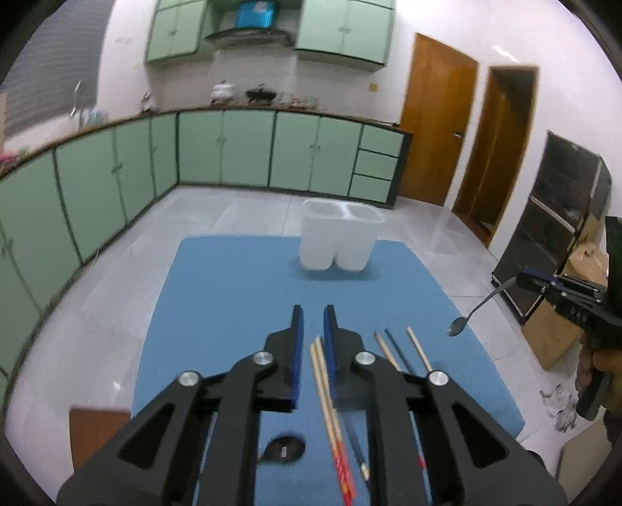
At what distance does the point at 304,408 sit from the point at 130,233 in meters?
1.70

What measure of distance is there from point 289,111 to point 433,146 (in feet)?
5.66

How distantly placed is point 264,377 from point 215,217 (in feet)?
5.74

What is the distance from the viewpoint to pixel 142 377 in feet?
0.76

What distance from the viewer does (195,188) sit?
2.06m

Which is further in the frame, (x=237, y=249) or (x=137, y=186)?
(x=137, y=186)

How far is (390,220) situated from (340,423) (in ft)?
6.49

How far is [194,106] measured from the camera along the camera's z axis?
2058 millimetres

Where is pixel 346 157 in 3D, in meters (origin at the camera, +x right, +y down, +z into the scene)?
(0.296, -0.859, 1.957)

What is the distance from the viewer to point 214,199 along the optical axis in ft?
6.24

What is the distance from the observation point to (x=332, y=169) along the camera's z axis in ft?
6.66

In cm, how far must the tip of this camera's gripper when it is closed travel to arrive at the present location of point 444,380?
8.1

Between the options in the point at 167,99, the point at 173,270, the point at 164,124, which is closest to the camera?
the point at 173,270

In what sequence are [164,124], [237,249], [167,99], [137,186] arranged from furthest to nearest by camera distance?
1. [167,99]
2. [164,124]
3. [137,186]
4. [237,249]

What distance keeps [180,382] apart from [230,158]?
2223 millimetres

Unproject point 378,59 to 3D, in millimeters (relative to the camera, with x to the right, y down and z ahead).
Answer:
(564, -1687, 1493)

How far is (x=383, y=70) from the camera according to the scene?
188.1 cm

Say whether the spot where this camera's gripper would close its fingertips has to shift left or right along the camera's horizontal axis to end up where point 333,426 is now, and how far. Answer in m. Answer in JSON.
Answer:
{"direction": "right", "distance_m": 0.025}

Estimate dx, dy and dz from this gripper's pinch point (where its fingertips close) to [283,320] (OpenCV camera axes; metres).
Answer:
(-0.045, 0.068, 0.235)

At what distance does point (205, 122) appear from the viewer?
174.4 centimetres

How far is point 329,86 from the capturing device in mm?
2018

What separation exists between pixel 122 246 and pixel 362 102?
2522 millimetres

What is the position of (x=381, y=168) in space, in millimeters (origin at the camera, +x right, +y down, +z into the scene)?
(627, -787, 2005)

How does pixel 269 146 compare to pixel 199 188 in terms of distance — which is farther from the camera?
pixel 199 188

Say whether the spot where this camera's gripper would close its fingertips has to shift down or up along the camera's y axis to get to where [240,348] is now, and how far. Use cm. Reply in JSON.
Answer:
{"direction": "down", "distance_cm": 9.6}

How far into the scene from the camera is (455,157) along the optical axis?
7.842 ft

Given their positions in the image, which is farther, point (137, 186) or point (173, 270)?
point (137, 186)
